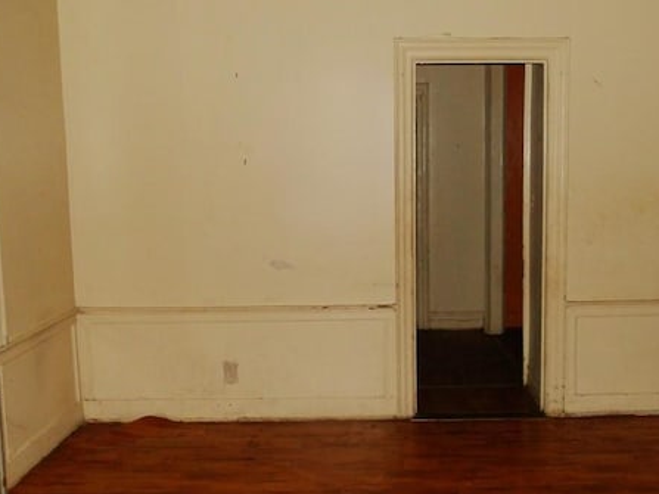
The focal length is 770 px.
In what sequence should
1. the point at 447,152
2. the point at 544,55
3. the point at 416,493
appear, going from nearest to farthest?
the point at 416,493 → the point at 544,55 → the point at 447,152

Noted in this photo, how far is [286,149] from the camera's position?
428 cm

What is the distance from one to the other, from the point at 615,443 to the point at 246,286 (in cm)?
215

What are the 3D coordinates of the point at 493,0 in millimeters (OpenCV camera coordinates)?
(881, -1324, 4141)

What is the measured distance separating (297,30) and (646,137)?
6.55 ft

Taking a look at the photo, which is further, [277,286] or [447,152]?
[447,152]

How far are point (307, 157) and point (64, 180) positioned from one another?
131 cm

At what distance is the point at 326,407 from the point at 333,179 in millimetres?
1297

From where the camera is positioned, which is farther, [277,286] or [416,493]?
[277,286]

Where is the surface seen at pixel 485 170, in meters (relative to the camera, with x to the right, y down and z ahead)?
(1.32, -0.65, 6.48)

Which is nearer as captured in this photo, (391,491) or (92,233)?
(391,491)

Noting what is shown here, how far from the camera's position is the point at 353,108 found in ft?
13.9

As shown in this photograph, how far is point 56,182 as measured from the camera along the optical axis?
4184 millimetres

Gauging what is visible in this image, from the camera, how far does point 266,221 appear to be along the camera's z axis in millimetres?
4328

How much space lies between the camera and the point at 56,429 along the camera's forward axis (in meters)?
4.12

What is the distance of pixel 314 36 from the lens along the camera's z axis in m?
4.21

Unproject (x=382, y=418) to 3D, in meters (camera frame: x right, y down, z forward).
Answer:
(0.30, 0.98, 4.39)

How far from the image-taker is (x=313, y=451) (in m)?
3.95

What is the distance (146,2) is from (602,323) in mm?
3057

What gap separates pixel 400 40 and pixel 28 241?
215cm

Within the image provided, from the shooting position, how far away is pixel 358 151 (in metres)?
4.27

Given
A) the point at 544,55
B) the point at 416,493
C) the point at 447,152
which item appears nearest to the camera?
the point at 416,493

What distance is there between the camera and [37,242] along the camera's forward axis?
12.9 ft
